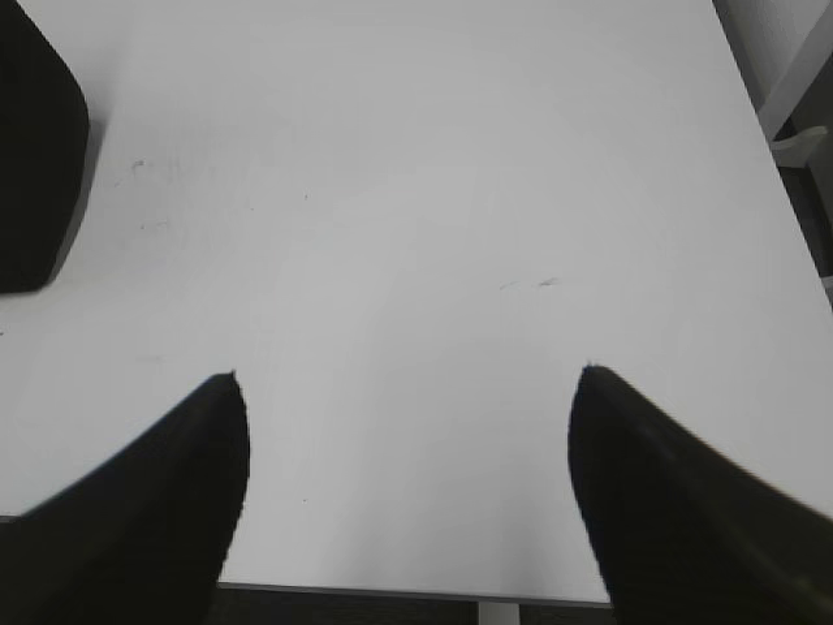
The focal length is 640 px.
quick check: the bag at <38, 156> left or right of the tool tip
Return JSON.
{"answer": "left"}
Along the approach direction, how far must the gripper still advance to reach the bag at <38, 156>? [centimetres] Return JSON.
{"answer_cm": 26.6}
